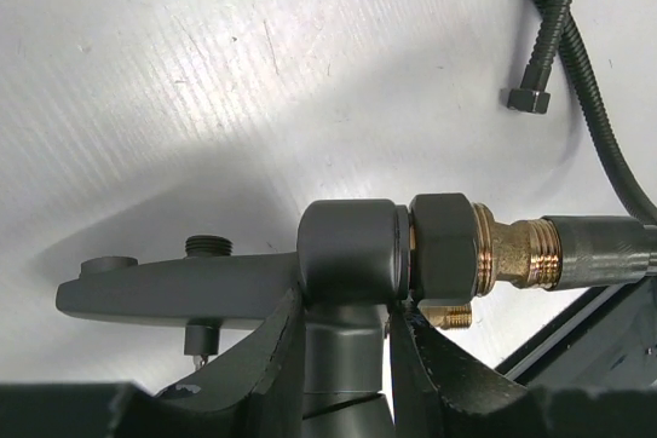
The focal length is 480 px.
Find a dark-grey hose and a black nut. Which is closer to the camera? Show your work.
Dark-grey hose: pixel (644, 249), depth: about 15.8 cm
Black nut: pixel (449, 260), depth: about 12.8 cm
Depths: 12.8 < 15.8
Closer to the camera: black nut
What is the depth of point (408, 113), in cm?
26.5
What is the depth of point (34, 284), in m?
0.202
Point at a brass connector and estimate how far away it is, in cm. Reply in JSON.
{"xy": [511, 257], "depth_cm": 13.9}
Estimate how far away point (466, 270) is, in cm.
12.8
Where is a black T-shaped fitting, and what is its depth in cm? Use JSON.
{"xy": [347, 252], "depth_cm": 12.5}
